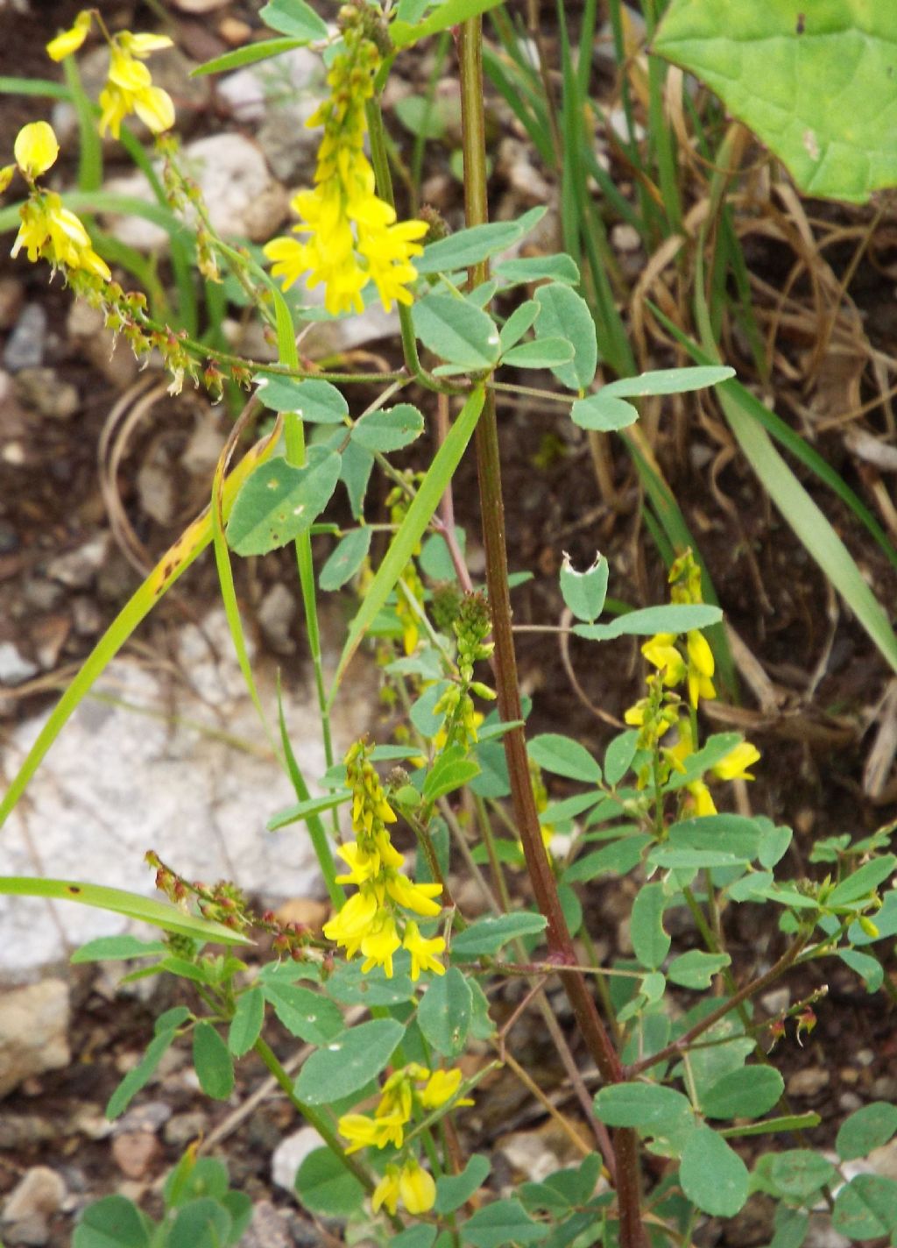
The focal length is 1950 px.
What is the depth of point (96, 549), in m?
0.452
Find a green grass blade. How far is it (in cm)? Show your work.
Position in the image: (413, 527)
Edge pixels: (331, 699), (481, 387)
Span in pixels = sqrt((481 - 331)^2 + (699 - 387)^2) = 346 px
Physical span ≈ 4.7 cm
Distance = focal length * physical span / span in pixels = 1950 * 4.7 / 346 = 26.5 cm
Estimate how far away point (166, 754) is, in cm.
44.0
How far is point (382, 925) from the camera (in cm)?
26.2
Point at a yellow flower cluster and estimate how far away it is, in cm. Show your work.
Position in the image: (347, 201)
Edge pixels: (347, 6), (347, 308)
Span in pixels = 308 - 6 = 302 px
Physical span ≈ 3.6 cm
Distance = focal length * physical span / span in pixels = 1950 * 3.6 / 302 = 23.2 cm
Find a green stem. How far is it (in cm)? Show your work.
Position in the image: (316, 1121)
Edge pixels: (256, 1041), (403, 1228)
Span in pixels = sqrt((403 - 256)^2 + (1228 - 1041)^2) = 238 px
Physical span ≈ 3.7 cm
Distance = focal length * physical span / span in pixels = 1950 * 3.7 / 238 = 30.3 cm
